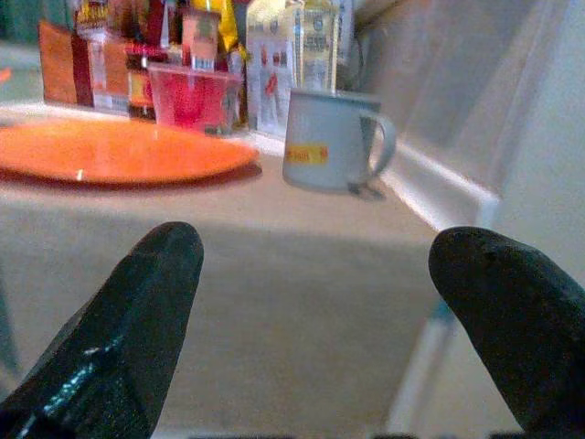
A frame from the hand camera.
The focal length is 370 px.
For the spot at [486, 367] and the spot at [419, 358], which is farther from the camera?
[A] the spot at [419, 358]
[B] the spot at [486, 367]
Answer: [A] the spot at [419, 358]
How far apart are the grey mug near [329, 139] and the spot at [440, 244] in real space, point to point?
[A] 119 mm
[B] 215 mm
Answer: [B] 215 mm
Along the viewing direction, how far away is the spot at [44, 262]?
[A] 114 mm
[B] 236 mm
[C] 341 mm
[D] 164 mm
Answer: [B] 236 mm
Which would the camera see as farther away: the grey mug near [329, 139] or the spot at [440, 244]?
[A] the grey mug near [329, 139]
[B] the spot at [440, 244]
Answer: [A] the grey mug near [329, 139]
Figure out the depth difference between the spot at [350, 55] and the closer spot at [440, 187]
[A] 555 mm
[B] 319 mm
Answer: [B] 319 mm
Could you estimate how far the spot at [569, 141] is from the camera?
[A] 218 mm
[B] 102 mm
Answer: [A] 218 mm
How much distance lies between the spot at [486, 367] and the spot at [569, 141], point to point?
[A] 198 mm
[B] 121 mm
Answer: [A] 198 mm
